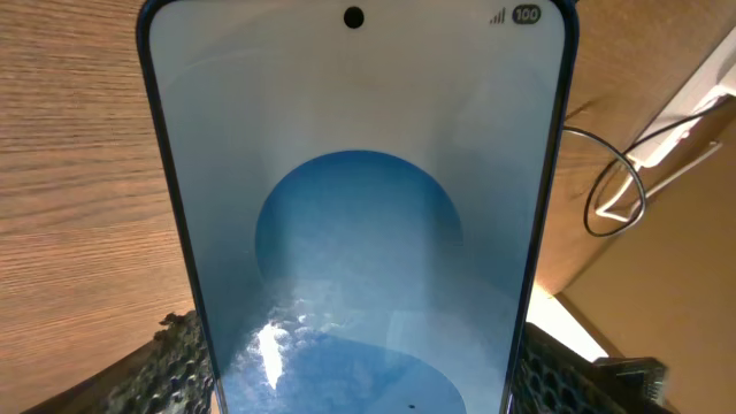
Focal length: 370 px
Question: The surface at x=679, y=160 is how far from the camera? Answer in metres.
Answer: approximately 0.633 m

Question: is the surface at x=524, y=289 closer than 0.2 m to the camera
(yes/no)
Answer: yes

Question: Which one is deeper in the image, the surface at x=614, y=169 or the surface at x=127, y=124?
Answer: the surface at x=614, y=169

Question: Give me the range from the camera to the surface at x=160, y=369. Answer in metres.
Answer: approximately 0.076 m

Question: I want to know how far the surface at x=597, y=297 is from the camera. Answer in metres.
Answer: approximately 0.866 m

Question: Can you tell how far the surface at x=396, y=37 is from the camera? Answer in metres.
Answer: approximately 0.070 m

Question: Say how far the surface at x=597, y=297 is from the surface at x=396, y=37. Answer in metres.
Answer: approximately 0.986 m

